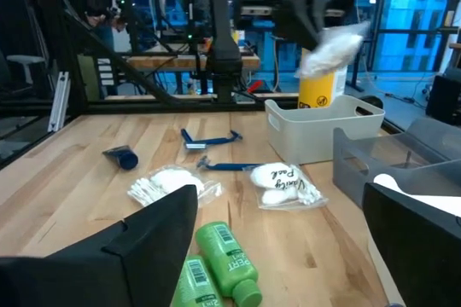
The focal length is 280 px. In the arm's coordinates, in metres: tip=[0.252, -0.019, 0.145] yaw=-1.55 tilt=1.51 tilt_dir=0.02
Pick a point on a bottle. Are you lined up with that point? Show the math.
Bottle: pixel (233, 269)
Going straight down, the gripper lands: below the image
Offset right in the image ≈ -0.036 m
Offset up in the image ≈ 0.090 m
Image right, in the arm's axes = (cos(yaw), sin(yaw)) = (cos(-1.55), sin(-1.55)) = (0.021, -1.000)
Image up, in the arm's axes = (-sin(yaw), cos(yaw)) = (1.000, 0.021)
Move = offset right × image right + offset up × image up = -0.036 × (0.021, -1.000) + 0.090 × (1.000, 0.021) = (0.089, 0.038) m
Goal = tip + move = (0.252, -0.019) + (0.089, 0.038) = (0.341, 0.019) m
Length of the move = √(0.089² + 0.038²) = 0.097 m
Lined up (within 0.02 m)? 0.097 ≥ 0.02, so no
